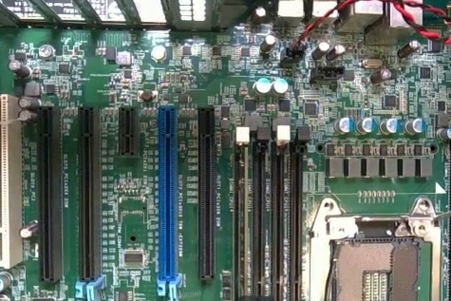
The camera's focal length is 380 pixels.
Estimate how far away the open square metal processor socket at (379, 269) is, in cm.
22.6
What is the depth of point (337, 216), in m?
0.210
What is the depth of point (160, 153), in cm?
19.7
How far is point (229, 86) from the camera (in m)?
0.207
